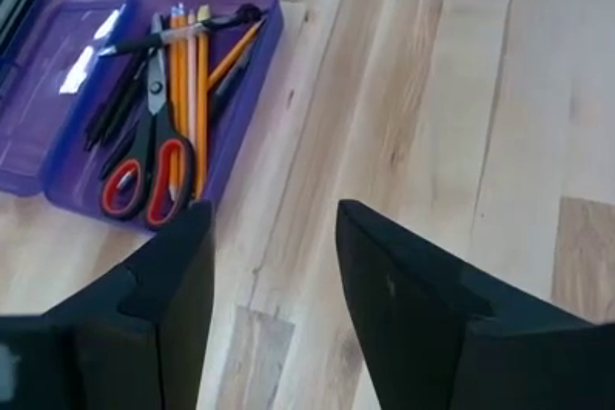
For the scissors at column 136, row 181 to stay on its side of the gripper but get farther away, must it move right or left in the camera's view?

Left

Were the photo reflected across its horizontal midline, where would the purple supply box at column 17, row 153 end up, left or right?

Left

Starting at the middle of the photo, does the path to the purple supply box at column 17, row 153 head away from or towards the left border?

Towards

